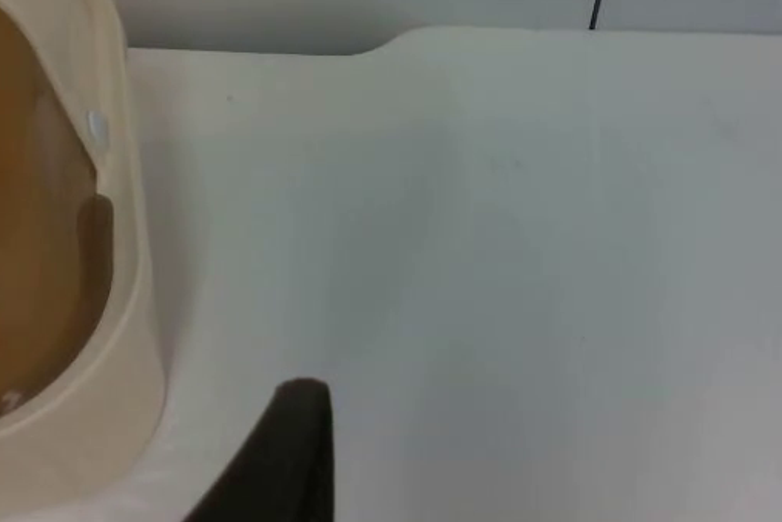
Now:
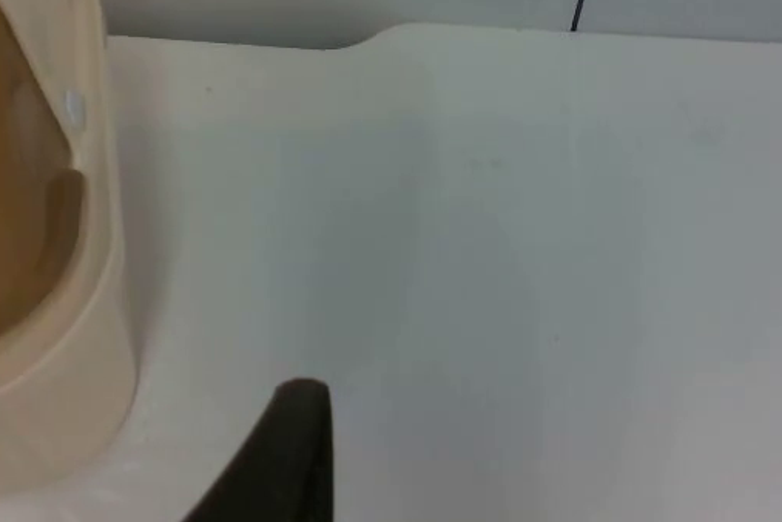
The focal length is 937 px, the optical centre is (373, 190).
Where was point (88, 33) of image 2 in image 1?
[109, 52]
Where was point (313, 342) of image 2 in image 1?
[340, 349]
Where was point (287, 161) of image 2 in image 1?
[308, 169]
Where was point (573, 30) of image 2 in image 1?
[591, 28]
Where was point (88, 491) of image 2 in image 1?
[122, 504]
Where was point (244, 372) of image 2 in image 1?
[272, 382]
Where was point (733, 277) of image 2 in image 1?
[759, 273]
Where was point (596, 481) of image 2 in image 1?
[626, 483]
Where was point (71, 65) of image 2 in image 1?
[93, 86]
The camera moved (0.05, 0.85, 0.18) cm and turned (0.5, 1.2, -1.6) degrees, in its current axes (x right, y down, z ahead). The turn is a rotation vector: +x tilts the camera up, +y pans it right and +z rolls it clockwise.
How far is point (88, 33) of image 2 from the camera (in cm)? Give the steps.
Match in image 1: (109, 52)
Lens distortion: small
Corrected for the turn = (109, 52) rotated by (-0.5, -1.2, 1.6) degrees = (92, 52)
Parallax in y = 52 - 33 = 19 px
Pixels from centre = 52 - 190 = -138 px
Depth = (focal length × move down - pixels from centre × move ahead) / parallax = (937 × 0.85 - (-138) × 0.18) / 19 = (796.45 - (-24.84)) / 19 = 821.29 / 19 = 43.2 cm
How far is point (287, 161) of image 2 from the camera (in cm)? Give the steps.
Match in image 1: (308, 169)
Lens distortion: small
Corrected for the turn = (308, 169) rotated by (-0.5, -1.2, 1.6) degrees = (289, 175)
Parallax in y = 175 - 161 = 14 px
Pixels from centre = 175 - 190 = -15 px
Depth = (focal length × move down - pixels from centre × move ahead) / parallax = (937 × 0.85 - (-15) × 0.18) / 14 = (796.45 - (-2.7)) / 14 = 799.15 / 14 = 57.1 cm
